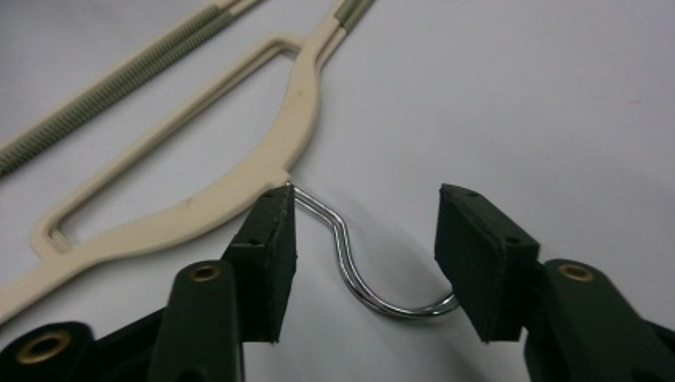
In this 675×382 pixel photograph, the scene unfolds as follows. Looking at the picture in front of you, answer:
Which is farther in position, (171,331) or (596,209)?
(596,209)

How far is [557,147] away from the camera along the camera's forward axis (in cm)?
14.1

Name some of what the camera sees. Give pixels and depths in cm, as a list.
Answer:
- hook (351, 265): 12.1 cm

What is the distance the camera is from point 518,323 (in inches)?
2.78

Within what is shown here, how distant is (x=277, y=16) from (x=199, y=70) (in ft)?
0.205

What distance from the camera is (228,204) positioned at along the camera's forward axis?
0.445 ft

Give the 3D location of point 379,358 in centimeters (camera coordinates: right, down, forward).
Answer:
(1.3, 5.1, 10.4)

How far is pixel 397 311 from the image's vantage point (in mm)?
110

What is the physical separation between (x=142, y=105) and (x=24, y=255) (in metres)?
0.087

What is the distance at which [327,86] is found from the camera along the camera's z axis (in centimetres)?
17.6

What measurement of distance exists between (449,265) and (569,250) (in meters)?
0.057

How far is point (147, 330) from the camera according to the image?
63mm

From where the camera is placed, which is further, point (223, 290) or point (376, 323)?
point (376, 323)

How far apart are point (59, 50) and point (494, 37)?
0.267 metres

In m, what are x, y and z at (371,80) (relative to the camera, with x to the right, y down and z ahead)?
(0.018, -0.056, 0.175)

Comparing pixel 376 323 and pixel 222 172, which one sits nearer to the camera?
pixel 376 323

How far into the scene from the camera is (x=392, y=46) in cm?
18.9

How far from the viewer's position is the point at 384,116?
0.160m
